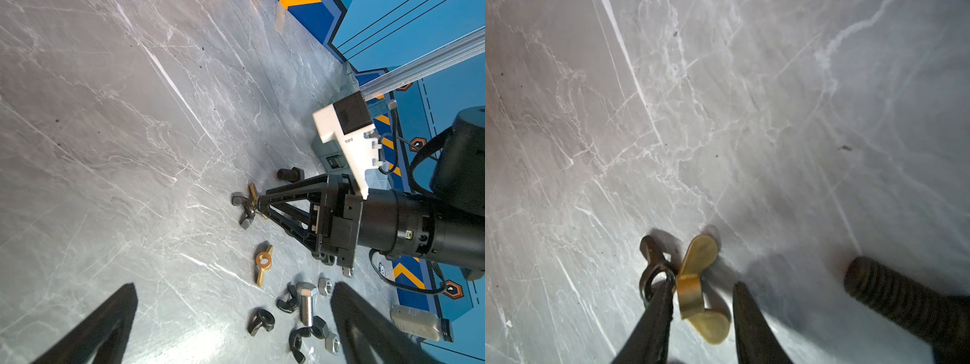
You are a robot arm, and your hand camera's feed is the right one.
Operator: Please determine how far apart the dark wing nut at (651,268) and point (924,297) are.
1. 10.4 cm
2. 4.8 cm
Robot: 1
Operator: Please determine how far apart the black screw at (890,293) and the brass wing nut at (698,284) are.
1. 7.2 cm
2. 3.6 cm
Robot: 1
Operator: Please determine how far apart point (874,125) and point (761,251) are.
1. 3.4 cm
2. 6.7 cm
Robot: 2
